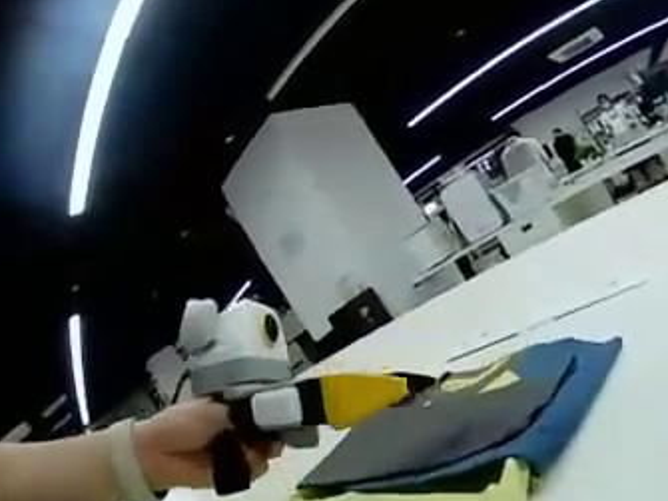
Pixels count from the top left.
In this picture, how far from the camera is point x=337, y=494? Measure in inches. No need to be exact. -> 14 inches
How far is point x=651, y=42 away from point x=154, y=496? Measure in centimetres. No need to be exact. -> 664 centimetres
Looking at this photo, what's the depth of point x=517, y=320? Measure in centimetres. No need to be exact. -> 51 centimetres
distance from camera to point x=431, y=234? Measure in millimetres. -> 2725 millimetres
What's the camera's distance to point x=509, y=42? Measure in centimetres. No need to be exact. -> 406 centimetres
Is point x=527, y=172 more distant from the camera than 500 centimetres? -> no
